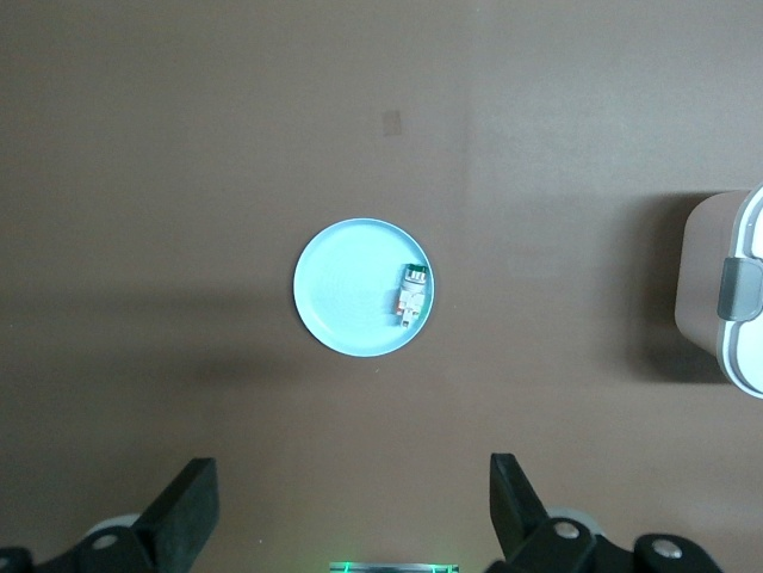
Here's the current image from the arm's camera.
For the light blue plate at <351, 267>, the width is 18.5 centimeters.
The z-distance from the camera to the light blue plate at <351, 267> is 61.9 centimeters.
